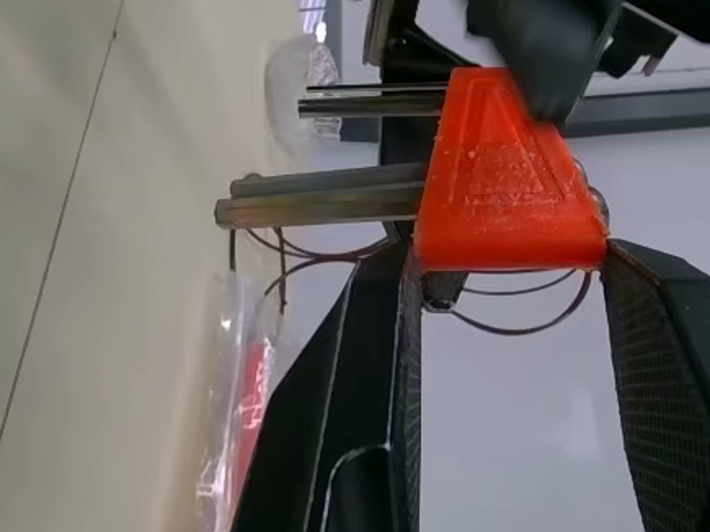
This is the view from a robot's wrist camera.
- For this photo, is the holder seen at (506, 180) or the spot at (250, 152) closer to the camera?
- Closer: the holder seen at (506, 180)
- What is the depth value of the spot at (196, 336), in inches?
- It's roughly 15.6 in from the lens.
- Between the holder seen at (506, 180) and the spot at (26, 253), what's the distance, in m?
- Somewhere around 0.208 m.
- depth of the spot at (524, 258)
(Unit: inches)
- Approximately 3.7 in.
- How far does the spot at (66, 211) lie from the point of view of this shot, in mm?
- Depth: 277 mm.
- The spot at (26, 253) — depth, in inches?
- Around 9.8 in.
